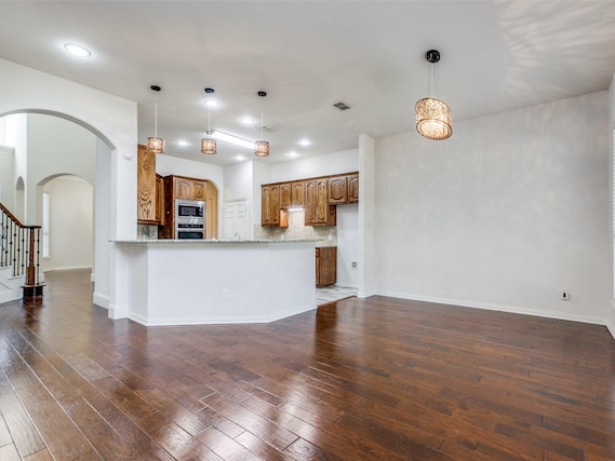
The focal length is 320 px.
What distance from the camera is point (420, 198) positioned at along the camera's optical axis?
5521 millimetres

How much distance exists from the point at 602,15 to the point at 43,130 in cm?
1055

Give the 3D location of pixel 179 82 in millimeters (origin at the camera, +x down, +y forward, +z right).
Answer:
(-1806, 3893, -1550)

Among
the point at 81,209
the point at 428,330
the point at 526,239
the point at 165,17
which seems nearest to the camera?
the point at 165,17

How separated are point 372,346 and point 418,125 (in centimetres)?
226

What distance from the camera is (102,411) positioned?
80.4 inches

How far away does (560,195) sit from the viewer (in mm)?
4248

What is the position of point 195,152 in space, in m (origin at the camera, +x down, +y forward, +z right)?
(-1.77, 7.24, -2.54)

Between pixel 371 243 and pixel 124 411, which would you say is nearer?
pixel 124 411

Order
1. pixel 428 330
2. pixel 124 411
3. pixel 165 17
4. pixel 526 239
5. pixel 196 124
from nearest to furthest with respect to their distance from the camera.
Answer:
pixel 124 411 → pixel 165 17 → pixel 428 330 → pixel 526 239 → pixel 196 124

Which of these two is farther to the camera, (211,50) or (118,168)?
(118,168)

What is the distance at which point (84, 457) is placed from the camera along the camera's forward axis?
1.63 meters

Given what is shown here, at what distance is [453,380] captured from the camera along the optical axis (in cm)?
247

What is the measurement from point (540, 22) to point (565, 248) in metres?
2.97

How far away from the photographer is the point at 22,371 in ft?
8.67

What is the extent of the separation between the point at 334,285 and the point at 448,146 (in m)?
3.77

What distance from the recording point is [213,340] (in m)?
3.41

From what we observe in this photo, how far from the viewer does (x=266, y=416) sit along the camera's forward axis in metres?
1.98

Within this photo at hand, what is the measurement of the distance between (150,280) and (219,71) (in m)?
2.63

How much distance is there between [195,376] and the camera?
2.56 meters

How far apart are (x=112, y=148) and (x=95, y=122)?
0.37 metres

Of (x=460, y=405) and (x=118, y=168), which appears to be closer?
(x=460, y=405)

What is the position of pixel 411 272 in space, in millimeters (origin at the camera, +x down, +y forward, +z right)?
(758, 5641, 1873)
